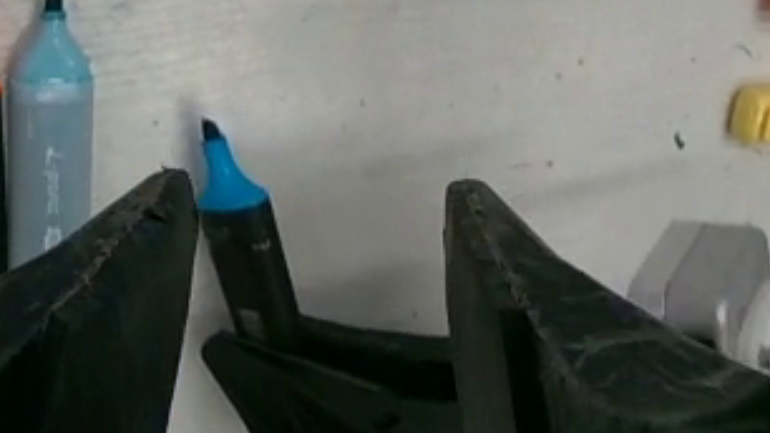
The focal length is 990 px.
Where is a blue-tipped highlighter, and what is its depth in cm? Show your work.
Location: (237, 215)
Edge pixels: (214, 124), (270, 347)
Span in the image = sqrt((270 - 214)^2 + (347 - 124)^2) = 230 px
Actual span ≈ 7.4 cm
Distance = focal length * actual span / span in the image = 990 * 7.4 / 230 = 31.9 cm
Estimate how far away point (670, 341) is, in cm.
8.6
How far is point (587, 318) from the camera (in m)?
0.090
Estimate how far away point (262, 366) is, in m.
0.305
